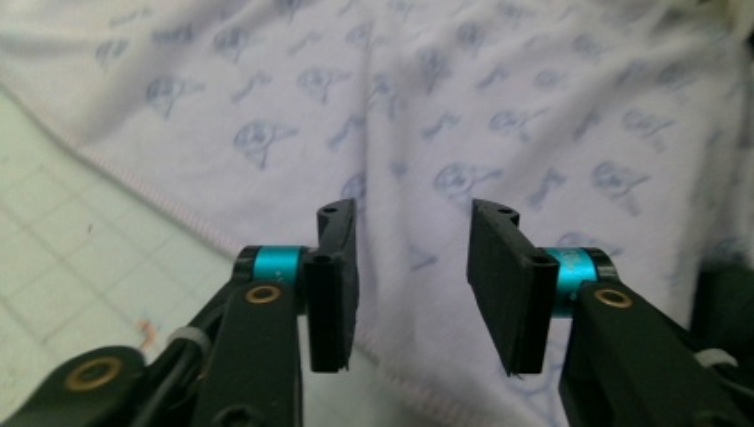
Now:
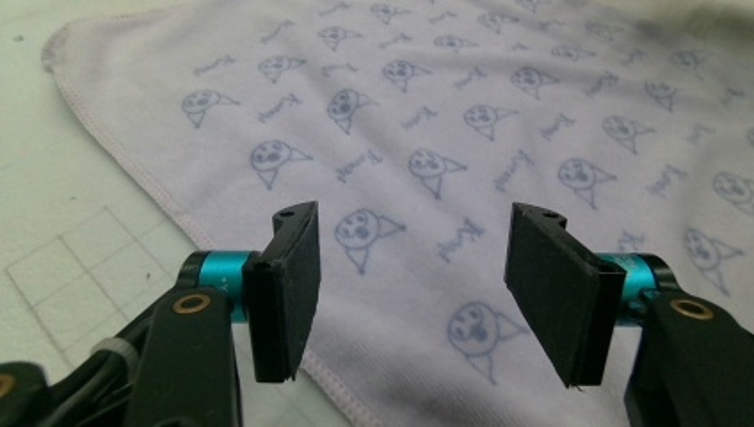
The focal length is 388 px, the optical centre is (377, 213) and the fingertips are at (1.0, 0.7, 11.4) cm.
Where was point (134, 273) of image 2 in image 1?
[75, 226]
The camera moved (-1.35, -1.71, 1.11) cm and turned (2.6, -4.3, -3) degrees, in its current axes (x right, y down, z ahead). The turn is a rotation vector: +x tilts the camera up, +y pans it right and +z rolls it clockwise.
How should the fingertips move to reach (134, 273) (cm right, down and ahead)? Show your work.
In image 1: (75, 226)
Lens distortion: small
With the camera's turn undone = (75, 226) rotated by (-2.6, 4.3, 3) degrees = (118, 228)
Shift in y = 228 - 273 = -45 px
Pixels from centre = 228 - 213 = 15 px
Depth = (focal length * move down - pixels from centre * move ahead) / shift = (388 * (-1.71) - 15 * 1.11) / (-45) = (-663.48 - 16.65) / (-45) = -680.13 / (-45) = 15.1 cm
Right of the camera = (x - centre x) * depth / focal length = (134 - 377) * 15.1 / 388 = -9.5 cm
Down from the camera = (y - centre y) * depth / focal length = (273 - 213) * 15.1 / 388 = 2.3 cm
From the fingertips = (right, down, depth) - fingertips = (-9.5, 2.3, 15.1) - (1.0, 0.7, 11.4) = (-10.5, 1.6, 3.7) cm
Between the fingers? no
